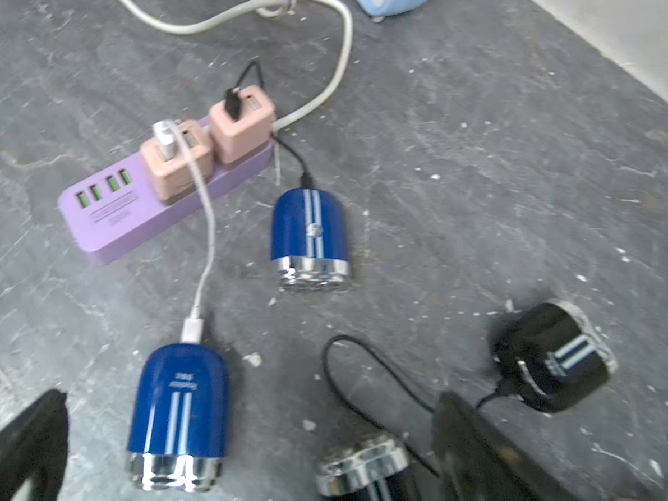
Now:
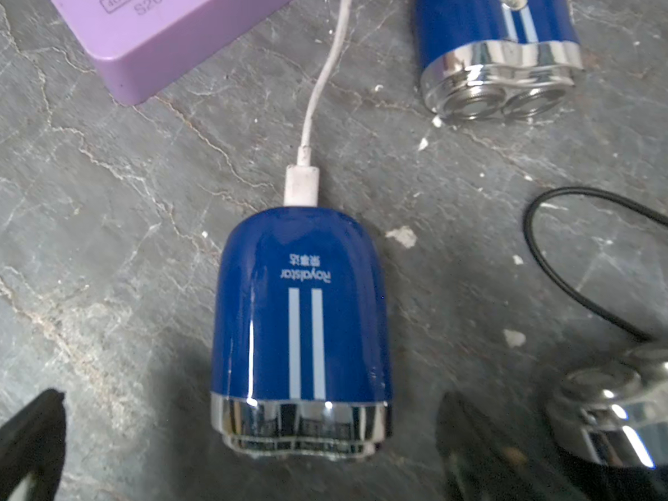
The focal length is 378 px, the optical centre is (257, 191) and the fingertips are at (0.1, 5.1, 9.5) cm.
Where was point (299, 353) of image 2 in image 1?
[173, 429]
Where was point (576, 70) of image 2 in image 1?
[344, 275]
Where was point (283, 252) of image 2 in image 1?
[173, 371]
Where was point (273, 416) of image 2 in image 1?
[155, 463]
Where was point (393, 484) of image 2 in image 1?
out of view
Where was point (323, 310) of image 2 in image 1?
[190, 405]
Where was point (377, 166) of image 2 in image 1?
[244, 314]
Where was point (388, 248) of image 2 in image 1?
[243, 366]
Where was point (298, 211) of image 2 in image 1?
[186, 346]
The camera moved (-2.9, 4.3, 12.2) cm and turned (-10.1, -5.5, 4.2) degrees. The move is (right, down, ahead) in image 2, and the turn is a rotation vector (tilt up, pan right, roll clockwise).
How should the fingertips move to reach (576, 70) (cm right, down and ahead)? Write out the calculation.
Same point in image 1: (344, 275)
Lens distortion: small
With the camera's turn undone = (344, 275) rotated by (10.1, 5.5, -4.2) degrees = (384, 200)
Disparity in x = 384 - 576 = -192 px
Pixels from centre = 384 - 257 = 127 px
Depth = (focal length * move right - pixels from centre * move ahead) / disparity = (378 * (-2.9) - 127 * 12.2) / (-192) = (-1096.2 - 1549.4) / (-192) = -2645.6 / (-192) = 13.8 cm
Right of the camera ~ 11.7 cm
Down from the camera ~ -4.1 cm
From the fingertips = (right, down, depth) - fingertips = (11.7, -4.1, 13.8) - (0.1, 5.1, 9.5) = (11.6, -9.2, 4.3) cm
Between the fingers? no
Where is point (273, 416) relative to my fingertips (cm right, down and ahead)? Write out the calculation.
Same point in image 1: (155, 463)
Lens distortion: small, but non-square pixels can throw off triangulation
Estimated depth ~ 9.7 cm
Right of the camera ~ 0.4 cm
Down from the camera ~ 5.4 cm
From the fingertips = (right, down, depth) - fingertips = (0.4, 5.4, 9.7) - (0.1, 5.1, 9.5) = (0.3, 0.3, 0.2) cm
Between the fingers? yes
